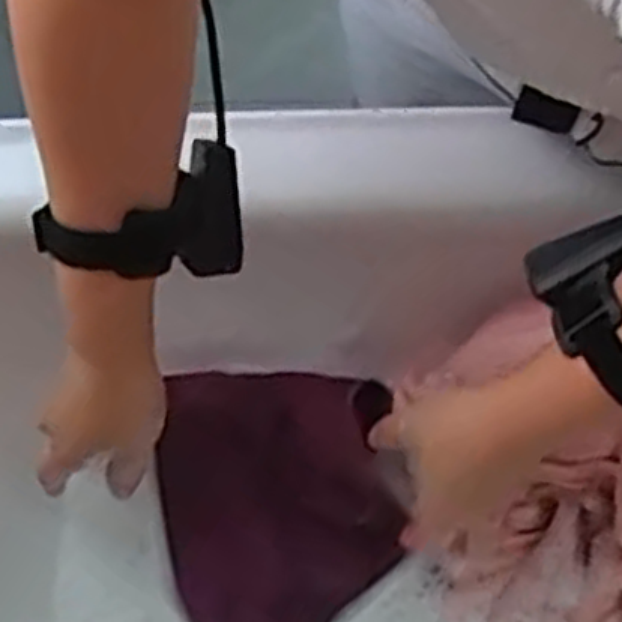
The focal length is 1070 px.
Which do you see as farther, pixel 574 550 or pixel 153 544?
pixel 153 544

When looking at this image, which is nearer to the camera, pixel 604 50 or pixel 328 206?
pixel 604 50

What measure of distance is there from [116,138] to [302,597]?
1.169 feet

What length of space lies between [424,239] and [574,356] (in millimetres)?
185

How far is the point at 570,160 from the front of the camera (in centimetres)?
60.8

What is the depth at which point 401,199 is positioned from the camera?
64.0 centimetres

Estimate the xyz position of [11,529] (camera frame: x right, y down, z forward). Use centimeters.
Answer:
(-18.4, 13.3, 67.5)

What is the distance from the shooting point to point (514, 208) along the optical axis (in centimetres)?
62.8

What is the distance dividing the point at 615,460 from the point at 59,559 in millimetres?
355

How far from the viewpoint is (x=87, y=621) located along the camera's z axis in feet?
2.327

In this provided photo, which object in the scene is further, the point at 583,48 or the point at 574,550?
the point at 574,550

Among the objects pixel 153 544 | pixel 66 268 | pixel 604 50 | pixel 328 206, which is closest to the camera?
pixel 604 50

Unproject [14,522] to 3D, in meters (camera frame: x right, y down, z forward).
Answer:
(-0.182, 0.129, 0.676)

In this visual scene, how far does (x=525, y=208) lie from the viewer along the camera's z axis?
0.626 m

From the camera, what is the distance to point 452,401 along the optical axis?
0.540 metres

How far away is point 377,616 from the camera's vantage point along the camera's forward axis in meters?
0.707

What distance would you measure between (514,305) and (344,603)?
8.66 inches

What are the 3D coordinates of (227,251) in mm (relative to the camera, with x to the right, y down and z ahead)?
(-44, -32, 569)

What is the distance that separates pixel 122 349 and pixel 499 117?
0.253 metres

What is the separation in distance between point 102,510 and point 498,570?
0.836 ft

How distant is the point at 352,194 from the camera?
2.092 feet

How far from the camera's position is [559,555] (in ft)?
2.129

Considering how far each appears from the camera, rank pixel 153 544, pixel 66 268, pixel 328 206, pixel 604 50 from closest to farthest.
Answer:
pixel 604 50 < pixel 66 268 < pixel 328 206 < pixel 153 544
